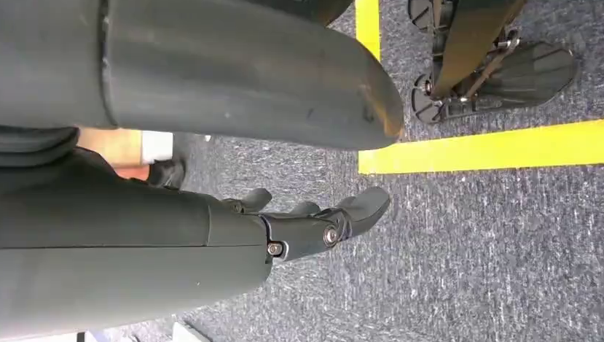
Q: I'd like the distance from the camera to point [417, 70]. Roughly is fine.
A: 636 mm
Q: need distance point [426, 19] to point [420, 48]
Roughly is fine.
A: 54 mm
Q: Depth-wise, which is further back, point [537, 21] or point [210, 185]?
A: point [210, 185]
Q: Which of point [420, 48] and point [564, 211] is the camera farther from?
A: point [420, 48]
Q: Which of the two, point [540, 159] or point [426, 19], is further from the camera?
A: point [426, 19]
